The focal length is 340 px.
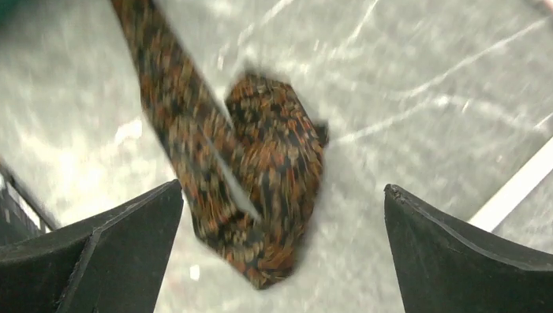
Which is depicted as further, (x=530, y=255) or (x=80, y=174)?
(x=80, y=174)

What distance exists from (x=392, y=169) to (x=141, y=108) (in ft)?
1.012

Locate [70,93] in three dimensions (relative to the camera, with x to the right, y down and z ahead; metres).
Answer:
(-0.240, -0.074, 0.407)

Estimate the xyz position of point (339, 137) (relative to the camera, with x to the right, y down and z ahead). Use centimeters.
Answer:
(7.7, -2.3, 41.4)

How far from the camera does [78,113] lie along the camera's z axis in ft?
1.327

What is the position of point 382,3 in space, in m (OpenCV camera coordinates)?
(0.142, -0.204, 0.442)

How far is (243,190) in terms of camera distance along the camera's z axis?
0.395 m

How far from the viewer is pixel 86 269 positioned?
0.086 m

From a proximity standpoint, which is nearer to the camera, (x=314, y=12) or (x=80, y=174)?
(x=80, y=174)

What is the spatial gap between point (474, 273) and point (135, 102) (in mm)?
407

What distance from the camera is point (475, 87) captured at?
1.415 ft

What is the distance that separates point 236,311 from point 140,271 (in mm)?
299

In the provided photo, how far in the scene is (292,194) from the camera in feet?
1.206

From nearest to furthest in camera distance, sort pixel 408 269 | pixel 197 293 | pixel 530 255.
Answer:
1. pixel 530 255
2. pixel 408 269
3. pixel 197 293

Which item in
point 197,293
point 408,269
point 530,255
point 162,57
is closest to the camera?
point 530,255

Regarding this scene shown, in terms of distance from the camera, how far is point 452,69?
0.433 m

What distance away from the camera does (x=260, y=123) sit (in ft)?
1.282

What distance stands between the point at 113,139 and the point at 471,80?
1.480 ft

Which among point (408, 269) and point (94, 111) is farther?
point (94, 111)

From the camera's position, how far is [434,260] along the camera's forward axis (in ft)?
0.306

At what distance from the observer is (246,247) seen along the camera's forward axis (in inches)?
14.85

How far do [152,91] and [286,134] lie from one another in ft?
0.544

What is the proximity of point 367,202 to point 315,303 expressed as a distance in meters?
0.130
